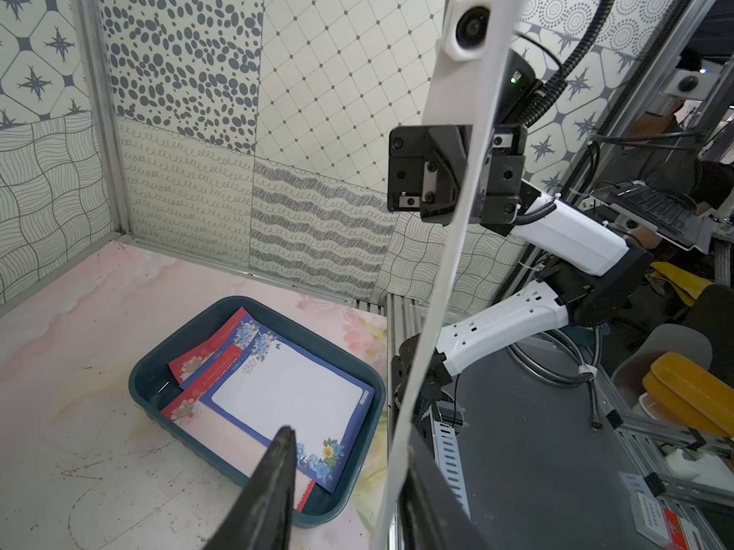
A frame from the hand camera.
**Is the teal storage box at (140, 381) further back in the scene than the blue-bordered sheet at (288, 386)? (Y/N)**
N

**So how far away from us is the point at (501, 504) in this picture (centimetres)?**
51.1 cm

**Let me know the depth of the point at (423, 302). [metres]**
0.868 m

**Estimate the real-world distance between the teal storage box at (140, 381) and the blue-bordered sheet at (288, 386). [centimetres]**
22.5 cm

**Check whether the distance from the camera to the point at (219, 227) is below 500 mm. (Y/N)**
N

